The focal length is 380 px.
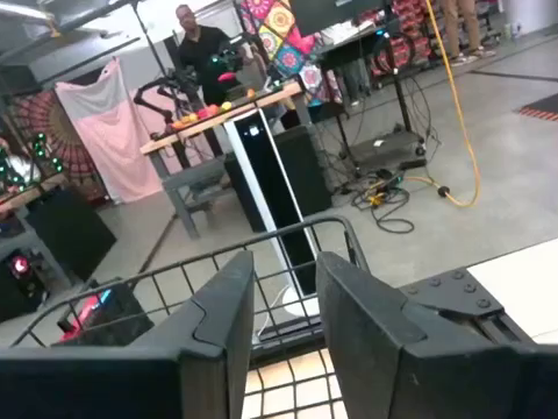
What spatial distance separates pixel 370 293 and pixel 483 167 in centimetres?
267.1

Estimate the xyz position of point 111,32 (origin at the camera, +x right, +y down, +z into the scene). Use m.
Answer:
(-1.916, -2.024, 4.164)

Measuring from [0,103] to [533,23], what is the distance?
20.394ft

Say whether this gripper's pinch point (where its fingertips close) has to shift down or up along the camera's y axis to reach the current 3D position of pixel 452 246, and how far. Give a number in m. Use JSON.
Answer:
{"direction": "down", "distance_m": 0.156}

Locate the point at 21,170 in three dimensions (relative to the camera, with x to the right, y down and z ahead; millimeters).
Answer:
(-2289, -346, 3205)

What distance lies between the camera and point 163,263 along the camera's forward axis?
2822mm

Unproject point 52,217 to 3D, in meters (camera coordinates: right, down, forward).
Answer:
(-1.902, 0.064, 3.058)

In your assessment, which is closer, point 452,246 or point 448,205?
point 452,246

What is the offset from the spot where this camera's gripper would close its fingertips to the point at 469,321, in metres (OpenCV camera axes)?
(0.139, 0.067, 0.183)

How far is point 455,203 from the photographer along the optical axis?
85.39 inches

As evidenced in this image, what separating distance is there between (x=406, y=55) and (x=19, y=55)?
159.94 inches

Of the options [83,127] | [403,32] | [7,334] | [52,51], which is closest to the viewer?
[403,32]

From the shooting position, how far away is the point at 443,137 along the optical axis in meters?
3.10

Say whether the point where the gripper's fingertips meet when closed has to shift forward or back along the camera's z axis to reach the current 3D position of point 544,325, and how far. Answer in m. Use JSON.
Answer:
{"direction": "forward", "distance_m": 0.162}

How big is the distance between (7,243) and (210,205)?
5.515 ft

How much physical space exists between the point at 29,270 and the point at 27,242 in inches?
10.06

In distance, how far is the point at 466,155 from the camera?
266.8 cm

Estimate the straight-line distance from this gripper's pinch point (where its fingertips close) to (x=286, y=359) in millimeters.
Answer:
242

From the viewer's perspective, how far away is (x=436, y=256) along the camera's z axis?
1.81m

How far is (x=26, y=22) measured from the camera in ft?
12.39

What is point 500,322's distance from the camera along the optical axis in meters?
0.28

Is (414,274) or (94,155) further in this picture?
(94,155)

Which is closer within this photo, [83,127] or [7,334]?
[7,334]

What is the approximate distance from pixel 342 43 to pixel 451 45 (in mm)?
2780

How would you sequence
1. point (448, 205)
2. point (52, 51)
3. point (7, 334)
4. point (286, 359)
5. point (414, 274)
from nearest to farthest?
point (286, 359)
point (414, 274)
point (448, 205)
point (7, 334)
point (52, 51)

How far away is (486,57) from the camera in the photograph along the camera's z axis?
484.9 cm

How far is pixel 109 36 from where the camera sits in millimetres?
4213
